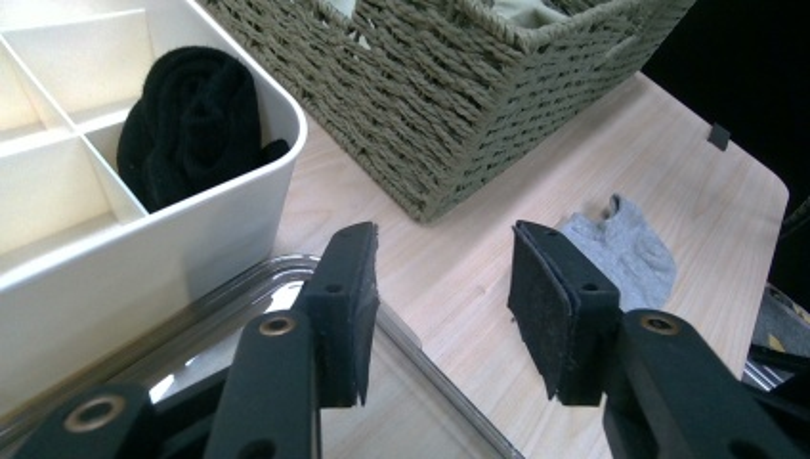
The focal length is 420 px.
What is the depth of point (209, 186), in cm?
13.8
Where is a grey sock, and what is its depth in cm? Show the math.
Position in the image: (618, 241)
Edges: (601, 222), (665, 301)
Apparent size = √((665 − 601)² + (301 − 222)²) = 102 px
Real size ≈ 6.4 cm
Distance = focal length × real size ÷ apparent size = 420 × 6.4 ÷ 102 = 26.4 cm
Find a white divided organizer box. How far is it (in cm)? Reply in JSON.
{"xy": [107, 262], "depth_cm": 11.3}
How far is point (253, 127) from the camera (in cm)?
15.5
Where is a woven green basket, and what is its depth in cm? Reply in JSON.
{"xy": [436, 87], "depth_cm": 18.8}
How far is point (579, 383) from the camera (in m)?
0.08
